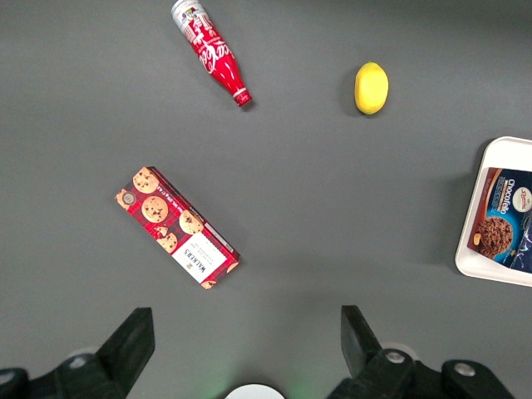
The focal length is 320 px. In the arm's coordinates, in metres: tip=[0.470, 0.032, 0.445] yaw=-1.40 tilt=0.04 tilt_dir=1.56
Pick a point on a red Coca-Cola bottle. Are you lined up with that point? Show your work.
Red Coca-Cola bottle: at (209, 51)
Where the gripper would land: (269, 195)
Offset right in the picture ~ -0.084 m
Offset up in the picture ~ 0.229 m
Picture right, in the arm's axes = (cos(yaw), sin(yaw)) = (cos(-1.40), sin(-1.40)) = (0.170, -0.985)
Picture up, in the arm's axes = (-sin(yaw), cos(yaw)) = (0.985, 0.170)
Move = offset right * picture right + offset up * picture up = -0.084 * (0.170, -0.985) + 0.229 * (0.985, 0.170) = (0.211, 0.122) m
Target = tip + move = (0.470, 0.032) + (0.211, 0.122) = (0.681, 0.154) m
Length of the move = sqrt(0.211**2 + 0.122**2) = 0.244 m
Lined up (within 0.02 m)? 0.244 >= 0.02, so no
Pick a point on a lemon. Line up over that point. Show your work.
Lemon: at (371, 87)
Where the gripper would land: (269, 195)
Offset right in the picture ~ 0.166 m
Offset up in the picture ~ 0.174 m
Picture right, in the arm's axes = (cos(yaw), sin(yaw)) = (cos(-1.40), sin(-1.40)) = (0.170, -0.985)
Picture up, in the arm's axes = (-sin(yaw), cos(yaw)) = (0.985, 0.170)
Move = offset right * picture right + offset up * picture up = 0.166 * (0.170, -0.985) + 0.174 * (0.985, 0.170) = (0.200, -0.134) m
Target = tip + move = (0.470, 0.032) + (0.200, -0.134) = (0.670, -0.102) m
Length of the move = sqrt(0.200**2 + (-0.134)**2) = 0.241 m
Lined up before the move (within 0.02 m)? 0.241 >= 0.02, so no
